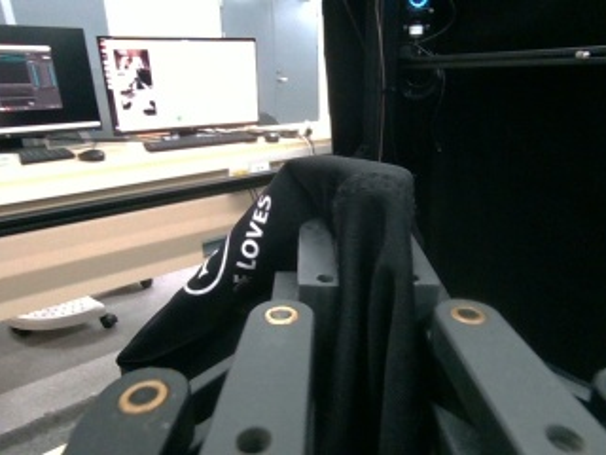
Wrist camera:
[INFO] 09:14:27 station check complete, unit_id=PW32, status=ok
(1) I'd like the distance from the camera to the point at x=243, y=86. Report lengths in metres. Tell me briefly.
Solution: 1.802 m from the camera.
(2) How far does the point at x=517, y=54 lie from the point of view of this shot (metres)? Tell me briefly.
Solution: Its depth is about 1.140 m.
(3) In this picture, how far from the camera is the point at x=16, y=425 (metres)? Tell me briefly.
Solution: The point at x=16, y=425 sits about 1.271 m away.
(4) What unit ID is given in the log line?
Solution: The unit ID in the log line is PW32.
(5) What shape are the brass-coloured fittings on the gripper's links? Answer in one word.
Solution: Round
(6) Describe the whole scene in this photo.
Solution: A gripper with dark grey jaws is holding a black fabric item with white printing on it. Behind it on the left is a light-coloured desk with two monitors, keyboards and mice. The right side of the background is mostly black.
(7) What distance is the point at pixel x=362, y=285 from the camera at (metres)? Tell me briefly.
Solution: Approximately 0.082 m.
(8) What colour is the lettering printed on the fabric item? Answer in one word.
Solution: White
